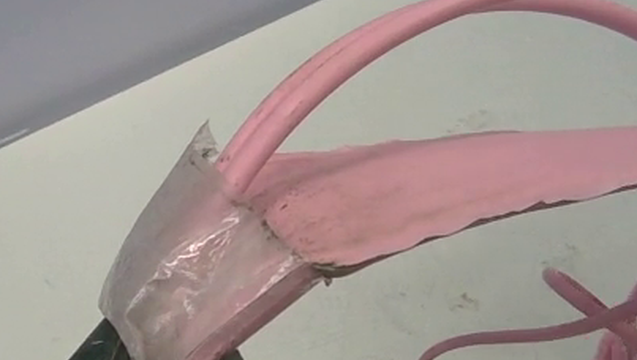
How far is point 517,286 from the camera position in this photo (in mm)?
512

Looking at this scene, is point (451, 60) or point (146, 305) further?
point (451, 60)

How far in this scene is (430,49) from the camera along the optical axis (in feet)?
2.121

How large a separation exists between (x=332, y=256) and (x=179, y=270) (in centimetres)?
2.5

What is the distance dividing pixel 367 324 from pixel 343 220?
414mm

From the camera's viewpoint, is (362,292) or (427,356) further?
(362,292)

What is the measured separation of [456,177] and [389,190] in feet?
0.042

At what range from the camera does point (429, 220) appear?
0.398ft

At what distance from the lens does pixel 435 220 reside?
0.121 metres

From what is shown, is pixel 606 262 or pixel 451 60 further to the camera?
pixel 451 60

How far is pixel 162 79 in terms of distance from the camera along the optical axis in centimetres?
70.3

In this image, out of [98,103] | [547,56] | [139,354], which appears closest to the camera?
[139,354]

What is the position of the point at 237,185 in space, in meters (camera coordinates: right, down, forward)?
(-0.014, 0.001, 0.118)

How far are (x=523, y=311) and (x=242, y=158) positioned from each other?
42.0cm

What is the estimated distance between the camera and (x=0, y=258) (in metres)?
0.623

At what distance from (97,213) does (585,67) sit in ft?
1.428

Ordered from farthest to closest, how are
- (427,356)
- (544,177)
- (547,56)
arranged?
1. (547,56)
2. (427,356)
3. (544,177)

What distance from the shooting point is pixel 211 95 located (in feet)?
2.215

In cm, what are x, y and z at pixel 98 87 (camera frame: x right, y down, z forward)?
(-23.1, -9.8, 70.4)

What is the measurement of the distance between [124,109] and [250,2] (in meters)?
0.166

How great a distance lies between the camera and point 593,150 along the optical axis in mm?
137

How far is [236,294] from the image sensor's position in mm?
109

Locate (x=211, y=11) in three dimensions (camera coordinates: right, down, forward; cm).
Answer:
(-10.9, -16.6, 68.8)
